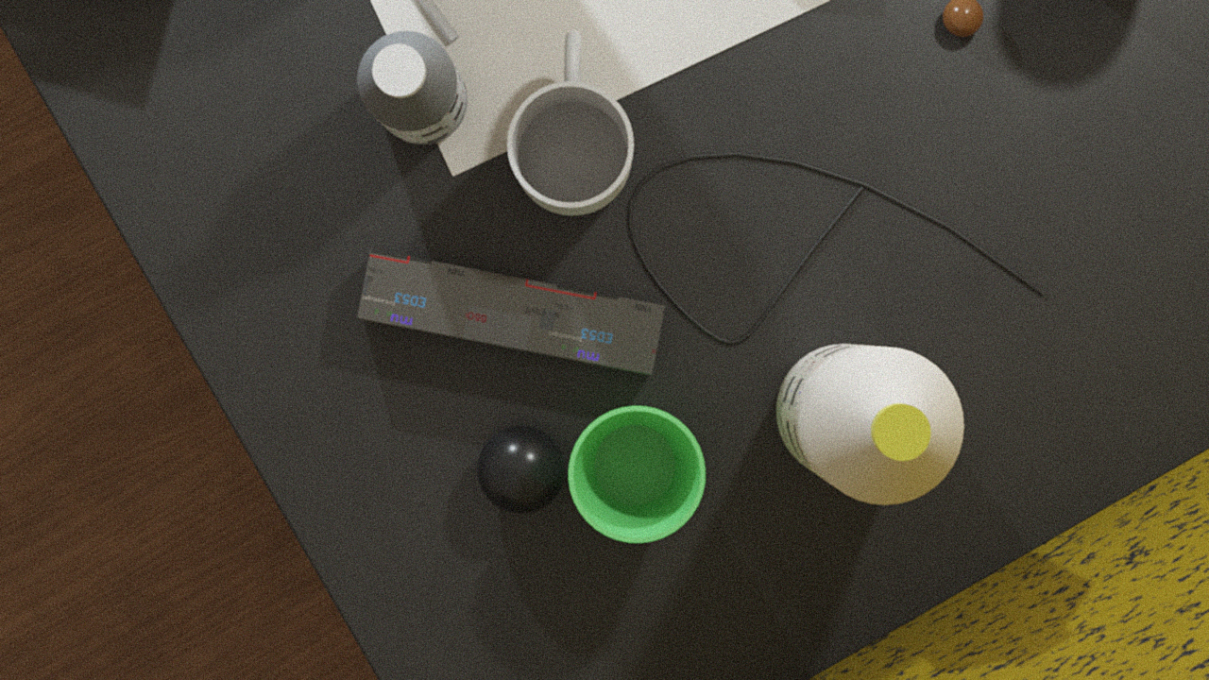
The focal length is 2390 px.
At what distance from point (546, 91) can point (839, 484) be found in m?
0.313

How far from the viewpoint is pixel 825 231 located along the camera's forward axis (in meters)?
1.564

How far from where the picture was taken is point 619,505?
1.551m

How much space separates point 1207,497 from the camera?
4.673 ft

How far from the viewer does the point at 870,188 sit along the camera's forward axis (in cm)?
156.4

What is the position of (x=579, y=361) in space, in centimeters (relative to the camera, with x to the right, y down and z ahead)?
(-1.6, 1.4, 152.5)

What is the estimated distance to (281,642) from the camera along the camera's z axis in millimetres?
2218

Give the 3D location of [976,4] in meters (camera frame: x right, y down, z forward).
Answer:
(0.240, -0.217, 1.544)

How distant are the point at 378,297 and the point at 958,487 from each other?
15.68 inches

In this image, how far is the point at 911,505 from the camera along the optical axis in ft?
5.143

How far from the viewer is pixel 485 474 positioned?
152.2 cm

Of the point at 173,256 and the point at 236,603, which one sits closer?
the point at 173,256

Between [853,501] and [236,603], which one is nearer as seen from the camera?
[853,501]

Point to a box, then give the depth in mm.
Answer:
(510, 312), 1524 mm

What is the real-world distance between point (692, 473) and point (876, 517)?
149 mm

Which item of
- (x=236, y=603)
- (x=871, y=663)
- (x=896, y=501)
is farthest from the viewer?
(x=236, y=603)

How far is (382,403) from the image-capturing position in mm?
1567

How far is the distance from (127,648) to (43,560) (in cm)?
11.2
